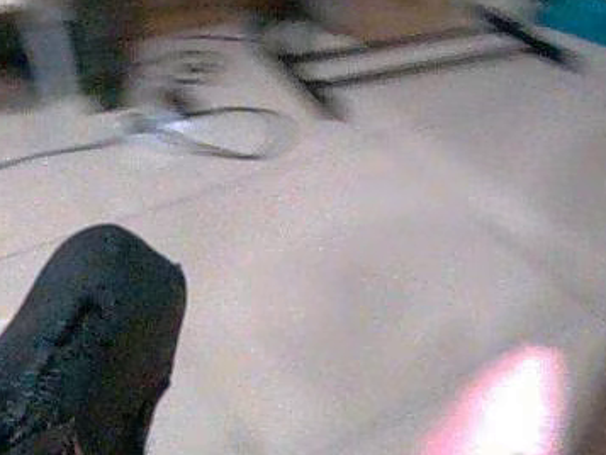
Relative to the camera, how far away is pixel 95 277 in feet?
0.27

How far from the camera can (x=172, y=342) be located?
98 millimetres

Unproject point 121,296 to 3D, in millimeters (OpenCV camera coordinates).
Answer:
(-21, 8, 82)

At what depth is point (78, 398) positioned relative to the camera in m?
0.07

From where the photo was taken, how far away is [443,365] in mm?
930

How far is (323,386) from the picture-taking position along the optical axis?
91.7 cm

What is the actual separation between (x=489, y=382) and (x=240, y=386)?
0.47m

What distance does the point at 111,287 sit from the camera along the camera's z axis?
8.2cm

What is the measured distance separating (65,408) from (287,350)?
906mm

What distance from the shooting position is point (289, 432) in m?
0.87

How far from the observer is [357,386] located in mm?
915

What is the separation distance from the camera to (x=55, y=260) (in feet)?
0.28

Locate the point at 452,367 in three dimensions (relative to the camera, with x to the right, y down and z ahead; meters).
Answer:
(0.204, 0.191, 0.927)

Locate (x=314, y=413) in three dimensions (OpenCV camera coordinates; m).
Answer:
(0.017, 0.239, 0.889)

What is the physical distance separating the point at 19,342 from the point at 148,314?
0.02 m
